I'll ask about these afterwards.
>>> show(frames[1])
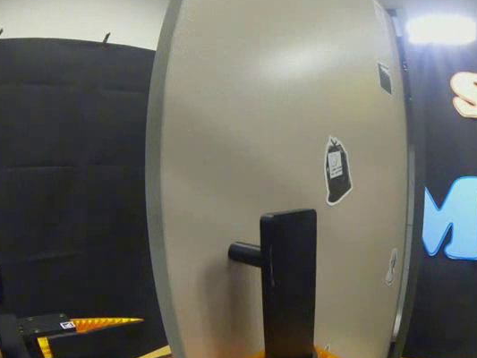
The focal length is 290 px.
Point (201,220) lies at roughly 0.115 metres from the camera.
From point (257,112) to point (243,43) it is 0.045 metres.
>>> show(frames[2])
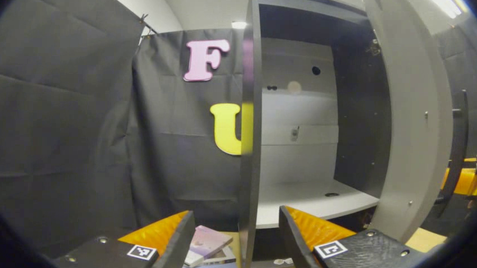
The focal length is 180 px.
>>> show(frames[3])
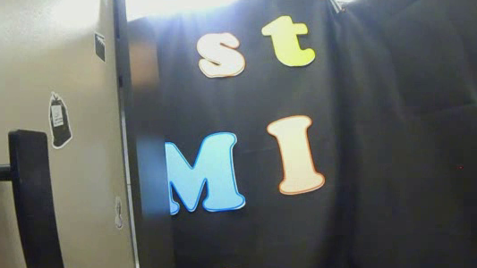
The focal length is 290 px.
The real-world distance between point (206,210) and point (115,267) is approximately 0.604 metres.
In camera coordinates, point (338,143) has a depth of 0.981 metres.
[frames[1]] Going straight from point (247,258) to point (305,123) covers 0.100 metres.
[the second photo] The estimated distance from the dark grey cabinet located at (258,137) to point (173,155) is 0.726 metres.
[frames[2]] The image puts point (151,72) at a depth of 0.976 metres.
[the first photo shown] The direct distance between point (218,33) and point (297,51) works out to 0.065 metres.
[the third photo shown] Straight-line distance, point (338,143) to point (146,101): 0.717 metres.
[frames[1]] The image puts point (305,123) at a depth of 0.169 metres.
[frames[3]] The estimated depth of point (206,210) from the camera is 0.888 metres.
